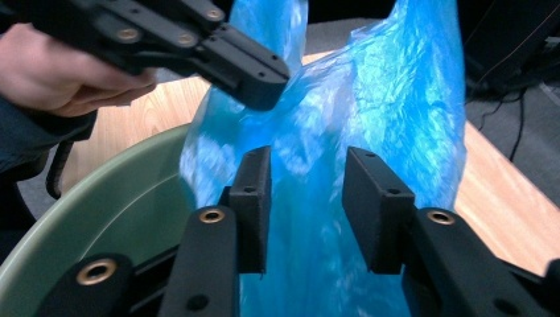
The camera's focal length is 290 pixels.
Q: Checking: how far is the surface at 439,217 from my camera right now? I need it in centimeters. Tell me briefly.
A: Roughly 6.8 centimeters from the viewpoint.
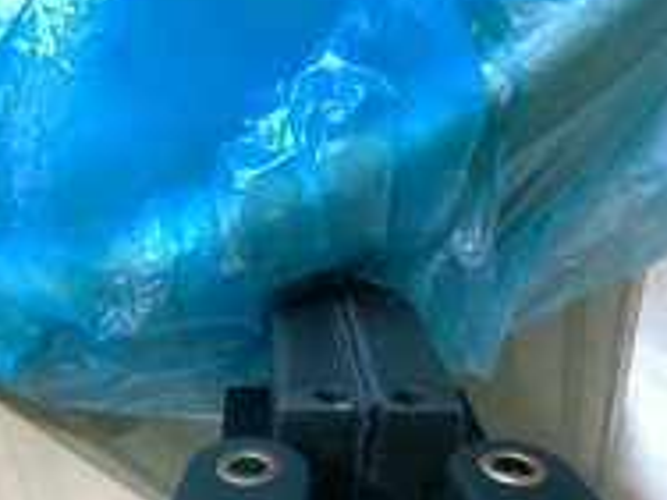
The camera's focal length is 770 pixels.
Q: Checking: how far is the surface at 431,296 from my camera right now? I need it in centimeters. Tell me briefly.
A: Roughly 11.4 centimeters from the viewpoint.
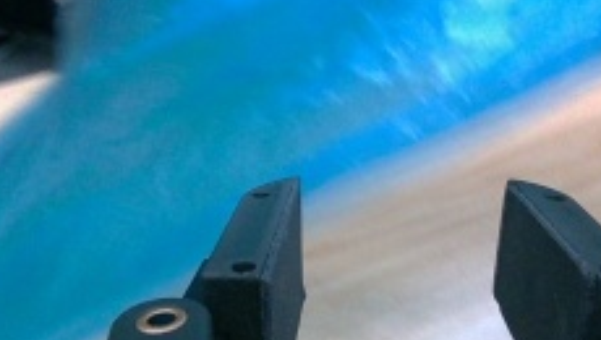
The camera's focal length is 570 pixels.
Q: Checking: how far is the surface at 487,262 from my camera right now? I need it in centimeters. Tell me briefly.
A: Roughly 26.9 centimeters from the viewpoint.
